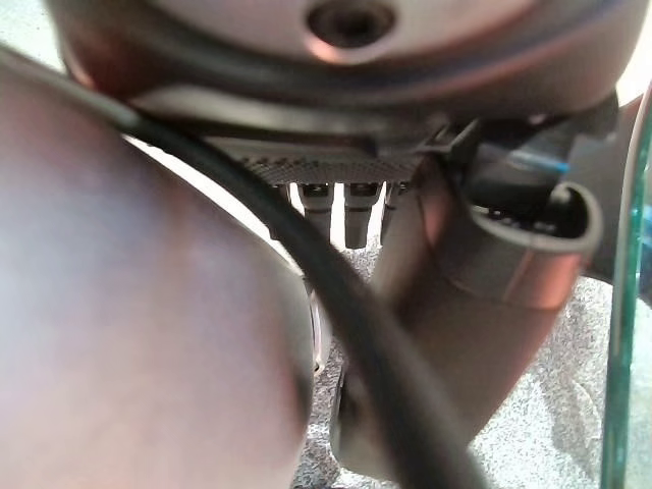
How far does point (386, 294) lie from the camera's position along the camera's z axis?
7.4 cm

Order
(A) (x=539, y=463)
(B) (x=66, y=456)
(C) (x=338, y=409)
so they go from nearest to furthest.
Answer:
(B) (x=66, y=456), (C) (x=338, y=409), (A) (x=539, y=463)

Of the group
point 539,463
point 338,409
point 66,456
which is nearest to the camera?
point 66,456

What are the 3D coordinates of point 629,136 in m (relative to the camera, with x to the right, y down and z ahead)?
(0.201, -0.088, 0.214)

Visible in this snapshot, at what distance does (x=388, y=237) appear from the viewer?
7.8 cm

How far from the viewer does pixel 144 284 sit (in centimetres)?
5.7

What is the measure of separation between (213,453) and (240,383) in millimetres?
14

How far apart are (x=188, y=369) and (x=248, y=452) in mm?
26

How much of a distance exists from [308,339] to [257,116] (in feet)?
0.20

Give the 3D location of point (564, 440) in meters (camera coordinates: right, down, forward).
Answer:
(0.364, 0.292, 0.507)

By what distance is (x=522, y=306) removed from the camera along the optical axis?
0.206 ft

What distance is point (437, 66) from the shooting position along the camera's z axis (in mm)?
51

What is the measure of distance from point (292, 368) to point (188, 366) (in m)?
0.03

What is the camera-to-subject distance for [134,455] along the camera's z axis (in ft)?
0.17

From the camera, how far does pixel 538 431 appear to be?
510 millimetres

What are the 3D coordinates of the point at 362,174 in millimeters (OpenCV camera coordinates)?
(5, -22, 77)

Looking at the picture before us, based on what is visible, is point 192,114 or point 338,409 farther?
point 338,409

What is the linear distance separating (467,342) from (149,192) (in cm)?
7.2

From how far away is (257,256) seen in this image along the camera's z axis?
0.262 feet

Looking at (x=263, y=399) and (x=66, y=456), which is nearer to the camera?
(x=66, y=456)

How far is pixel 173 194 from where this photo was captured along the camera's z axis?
63 millimetres

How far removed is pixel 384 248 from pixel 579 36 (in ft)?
0.17

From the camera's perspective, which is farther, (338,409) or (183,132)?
(338,409)
